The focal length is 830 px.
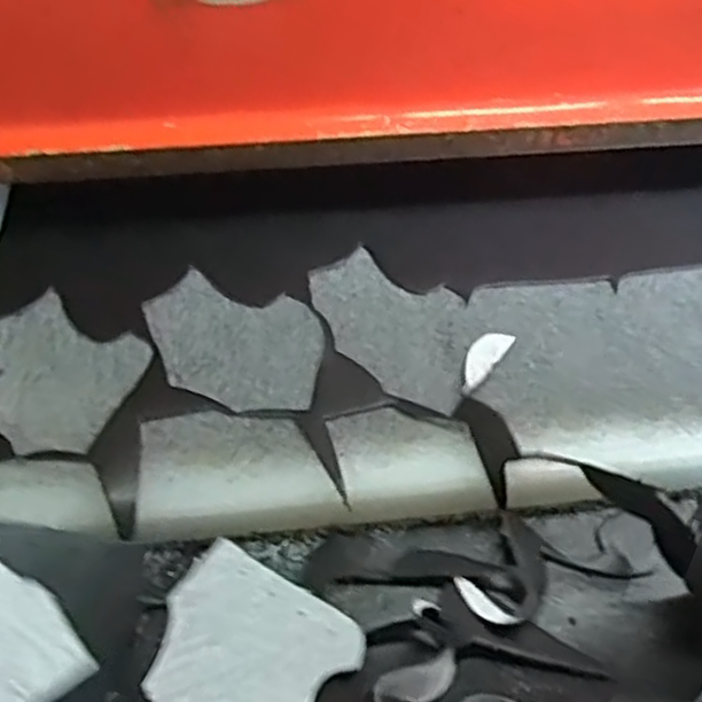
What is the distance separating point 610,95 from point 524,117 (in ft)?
0.220

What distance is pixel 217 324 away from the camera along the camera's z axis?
1.791 ft

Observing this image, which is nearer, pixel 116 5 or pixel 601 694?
pixel 601 694

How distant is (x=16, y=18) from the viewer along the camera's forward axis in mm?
521

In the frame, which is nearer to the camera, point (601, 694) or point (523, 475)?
point (601, 694)

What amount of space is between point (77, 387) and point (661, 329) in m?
0.372

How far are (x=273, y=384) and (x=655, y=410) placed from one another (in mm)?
232

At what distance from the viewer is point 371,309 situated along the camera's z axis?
55.2 cm

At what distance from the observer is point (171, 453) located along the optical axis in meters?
0.475

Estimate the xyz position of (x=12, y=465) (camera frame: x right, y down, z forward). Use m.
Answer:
(-0.185, 0.063, 0.465)

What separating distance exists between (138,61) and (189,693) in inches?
15.07

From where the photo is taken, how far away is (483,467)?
466 millimetres

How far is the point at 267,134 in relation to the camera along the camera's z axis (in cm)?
57.5

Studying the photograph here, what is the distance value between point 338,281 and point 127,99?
183 millimetres

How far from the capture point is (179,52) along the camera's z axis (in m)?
0.541

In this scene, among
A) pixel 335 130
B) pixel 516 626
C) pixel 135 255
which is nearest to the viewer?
pixel 516 626

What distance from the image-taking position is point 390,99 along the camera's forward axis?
57.6 centimetres

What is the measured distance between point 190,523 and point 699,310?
356 mm

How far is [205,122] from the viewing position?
22.53 inches

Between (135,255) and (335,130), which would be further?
(135,255)

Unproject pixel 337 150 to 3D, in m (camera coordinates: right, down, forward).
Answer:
(-0.009, -0.141, 0.588)

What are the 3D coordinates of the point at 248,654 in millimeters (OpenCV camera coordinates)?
(-52, 153, 420)

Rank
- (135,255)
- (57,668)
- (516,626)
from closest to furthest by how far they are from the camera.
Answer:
(57,668), (516,626), (135,255)
